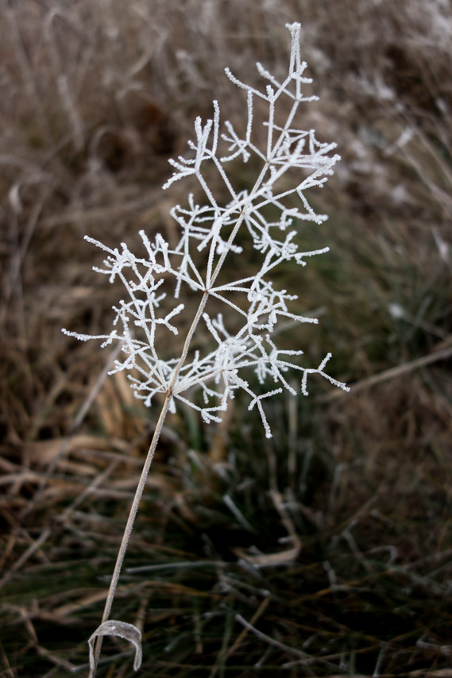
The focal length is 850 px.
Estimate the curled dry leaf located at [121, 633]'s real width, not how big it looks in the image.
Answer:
0.7 inches.
